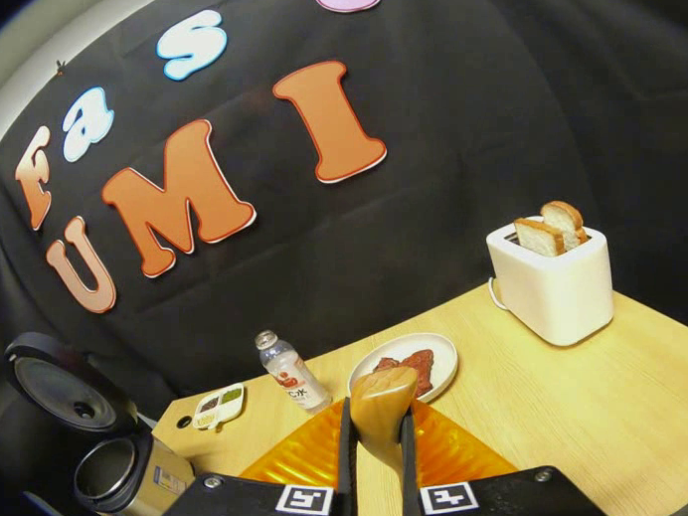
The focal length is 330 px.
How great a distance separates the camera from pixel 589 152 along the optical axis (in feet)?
1.811

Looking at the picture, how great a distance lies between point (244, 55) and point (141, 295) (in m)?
0.736

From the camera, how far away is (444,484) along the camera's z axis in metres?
0.065

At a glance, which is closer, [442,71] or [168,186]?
[442,71]

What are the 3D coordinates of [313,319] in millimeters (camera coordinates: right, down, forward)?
(-75, 169, 759)

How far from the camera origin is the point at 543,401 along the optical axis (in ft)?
0.985

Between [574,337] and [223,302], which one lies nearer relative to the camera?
[574,337]

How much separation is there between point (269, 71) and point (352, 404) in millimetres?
739

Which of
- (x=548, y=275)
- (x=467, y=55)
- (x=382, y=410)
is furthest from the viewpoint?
(x=467, y=55)

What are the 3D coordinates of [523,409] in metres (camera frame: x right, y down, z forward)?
(0.217, 0.214, 0.307)

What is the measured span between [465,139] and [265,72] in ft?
1.584

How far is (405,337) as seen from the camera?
22.71 inches

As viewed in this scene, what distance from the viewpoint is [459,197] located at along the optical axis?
0.664 m

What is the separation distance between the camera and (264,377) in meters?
0.735

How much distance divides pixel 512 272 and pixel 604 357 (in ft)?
0.662

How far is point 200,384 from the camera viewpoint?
829 mm

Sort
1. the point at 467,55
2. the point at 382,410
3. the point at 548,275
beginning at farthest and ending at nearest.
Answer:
the point at 467,55, the point at 548,275, the point at 382,410

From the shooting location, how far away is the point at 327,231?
697 mm

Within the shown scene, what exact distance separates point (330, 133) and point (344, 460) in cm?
66.5

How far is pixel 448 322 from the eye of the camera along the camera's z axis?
0.599m

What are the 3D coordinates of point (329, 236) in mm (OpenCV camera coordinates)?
(-32, -54, 700)

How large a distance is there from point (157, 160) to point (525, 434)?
35.31 inches
